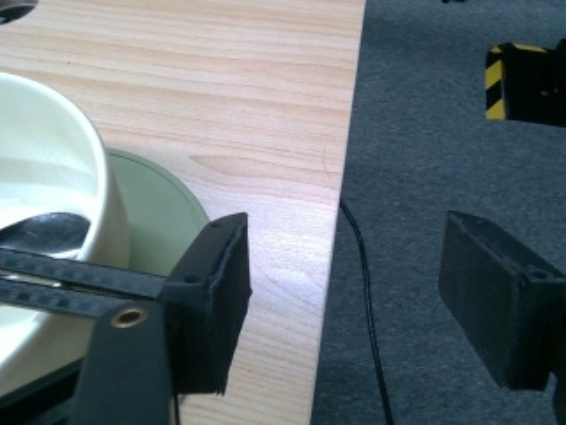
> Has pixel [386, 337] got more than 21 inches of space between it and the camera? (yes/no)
yes
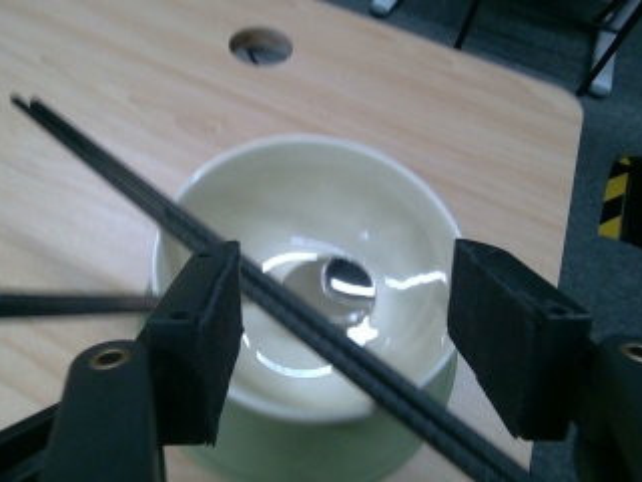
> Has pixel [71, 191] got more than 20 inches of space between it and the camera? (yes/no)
no
